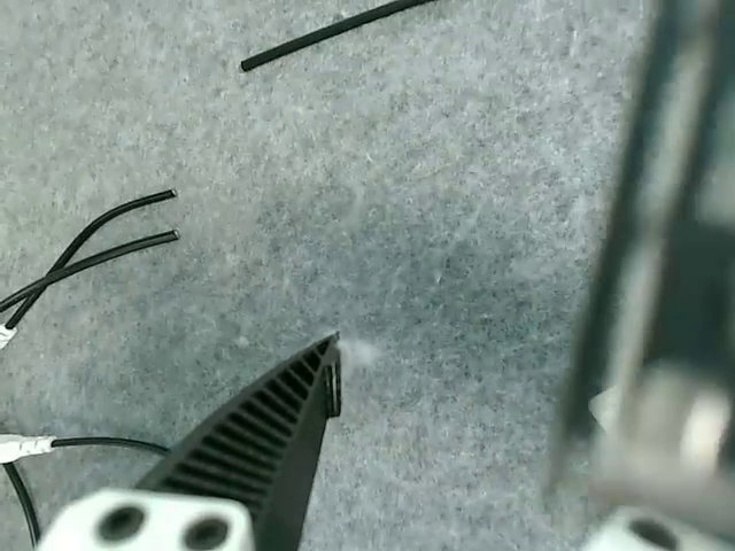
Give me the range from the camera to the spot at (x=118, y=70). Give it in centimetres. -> Close to 28.9 centimetres.
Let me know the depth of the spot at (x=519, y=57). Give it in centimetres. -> 22.1 centimetres.
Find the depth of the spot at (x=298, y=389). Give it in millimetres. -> 112 millimetres from the camera.
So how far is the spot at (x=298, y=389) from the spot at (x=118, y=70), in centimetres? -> approx 25.7 centimetres
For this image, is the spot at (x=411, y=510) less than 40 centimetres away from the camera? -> Yes
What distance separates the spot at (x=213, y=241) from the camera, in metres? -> The camera is 0.259 metres from the spot at (x=213, y=241).
